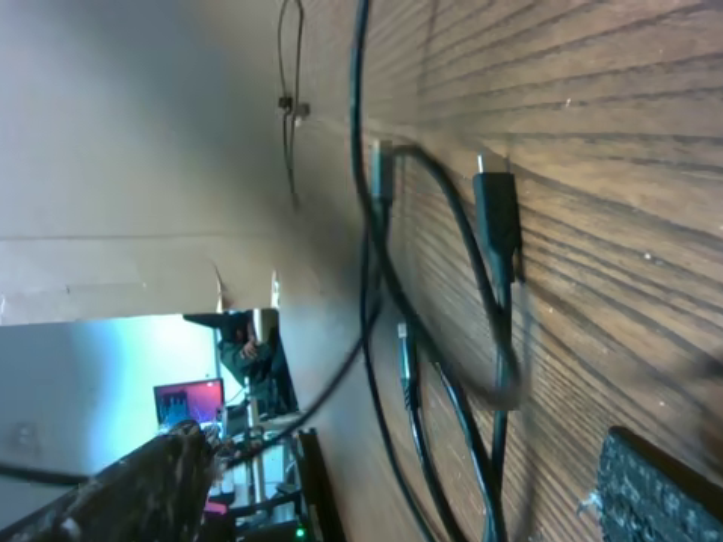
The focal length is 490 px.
### Left of the end effector or right of it, where's the black plug seen at column 495, row 189?
Right, no doubt.

### what's the forward distance to the black plug seen at column 495, row 189 from the fingertips along the approach axis
It's 3 inches.

### wrist cam says up or down from the tool axis for the black plug seen at column 495, row 189?
Up in the wrist-cam view.

